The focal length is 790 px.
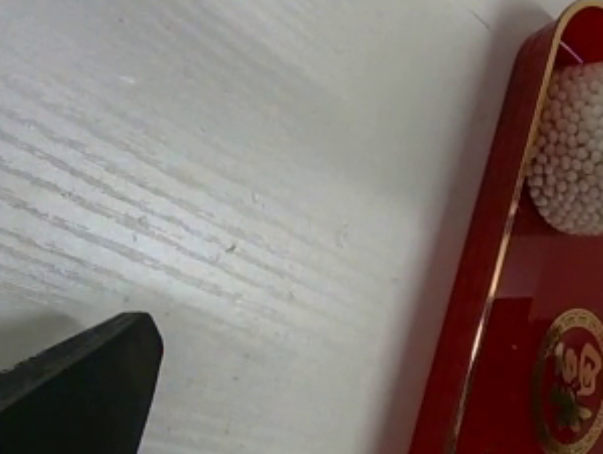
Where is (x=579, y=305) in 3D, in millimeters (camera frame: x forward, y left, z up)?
(275, -101, -29)

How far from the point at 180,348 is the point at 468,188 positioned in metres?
0.107

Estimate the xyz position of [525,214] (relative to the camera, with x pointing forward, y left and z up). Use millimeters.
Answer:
(253, -74, 4)

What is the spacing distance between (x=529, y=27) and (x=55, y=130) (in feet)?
0.544

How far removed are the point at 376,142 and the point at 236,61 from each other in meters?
0.047

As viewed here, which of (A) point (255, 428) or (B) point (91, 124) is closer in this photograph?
(B) point (91, 124)

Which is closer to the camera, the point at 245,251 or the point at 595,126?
the point at 245,251

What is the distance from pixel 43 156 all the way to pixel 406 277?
0.344ft

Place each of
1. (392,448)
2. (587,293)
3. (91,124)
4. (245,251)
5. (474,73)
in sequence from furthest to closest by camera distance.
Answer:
(587,293), (474,73), (392,448), (245,251), (91,124)

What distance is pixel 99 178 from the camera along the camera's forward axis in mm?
168

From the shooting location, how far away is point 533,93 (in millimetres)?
230

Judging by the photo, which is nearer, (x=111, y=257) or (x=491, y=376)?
(x=111, y=257)

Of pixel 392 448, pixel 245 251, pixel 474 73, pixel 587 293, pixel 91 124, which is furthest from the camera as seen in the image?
pixel 587 293

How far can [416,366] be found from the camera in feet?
0.737

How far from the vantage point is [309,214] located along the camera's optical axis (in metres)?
0.202

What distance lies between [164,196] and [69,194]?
2.1 centimetres

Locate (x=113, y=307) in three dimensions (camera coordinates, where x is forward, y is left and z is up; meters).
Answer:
(0.170, 0.038, -0.017)

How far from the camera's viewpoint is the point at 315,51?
204 millimetres

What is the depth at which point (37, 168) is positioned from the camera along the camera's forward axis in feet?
0.527

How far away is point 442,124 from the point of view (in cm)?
23.3

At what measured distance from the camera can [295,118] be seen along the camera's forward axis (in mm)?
199

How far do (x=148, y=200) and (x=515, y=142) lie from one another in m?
0.113

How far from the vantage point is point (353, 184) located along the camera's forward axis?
211 mm
